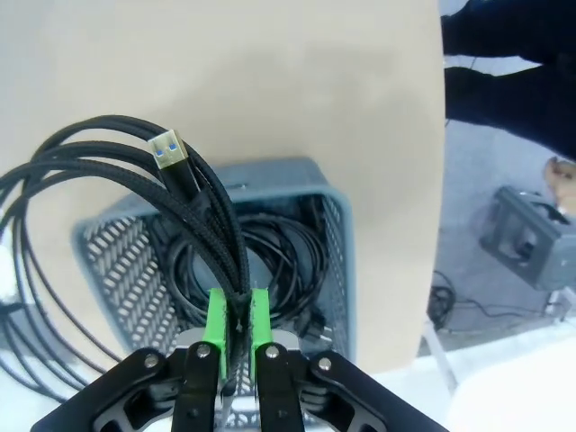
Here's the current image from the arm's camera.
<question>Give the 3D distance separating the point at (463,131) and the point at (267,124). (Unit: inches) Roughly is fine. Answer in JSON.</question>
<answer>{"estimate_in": 44}</answer>
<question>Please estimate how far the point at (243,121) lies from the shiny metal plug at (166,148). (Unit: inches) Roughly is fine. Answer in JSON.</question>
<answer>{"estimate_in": 8}</answer>
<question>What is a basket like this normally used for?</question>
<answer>It is normally used for storing and carrying loose items.</answer>
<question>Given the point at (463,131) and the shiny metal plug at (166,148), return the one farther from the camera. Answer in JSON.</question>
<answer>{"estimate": "point at (463,131)"}</answer>
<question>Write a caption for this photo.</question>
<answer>A gripper with green fingertips holds a coiled black cable above a grey basket.</answer>
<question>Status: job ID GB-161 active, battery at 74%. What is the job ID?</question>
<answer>The job ID is GB-161.</answer>
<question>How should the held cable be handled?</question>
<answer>Grip the bundle gently and avoid bending it sharply near the plug.</answer>
